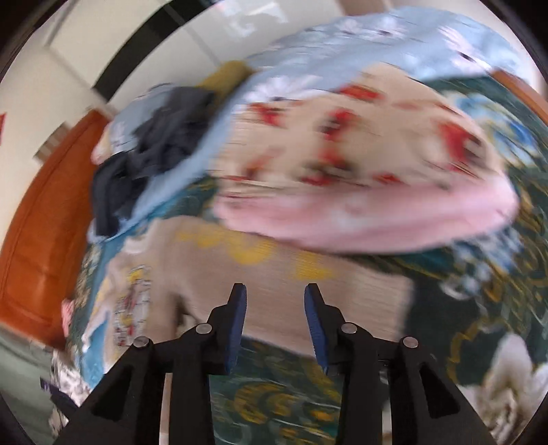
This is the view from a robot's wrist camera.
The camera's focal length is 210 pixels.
Say which is more distant from the camera: pixel <221, 350> or pixel <187, 64>. Pixel <187, 64>.
distance camera pixel <311, 267> Roughly 0.200 m.
Tell me which of pixel <286, 380> and pixel <208, 235> is more distant from the lens. Looks like pixel <208, 235>.
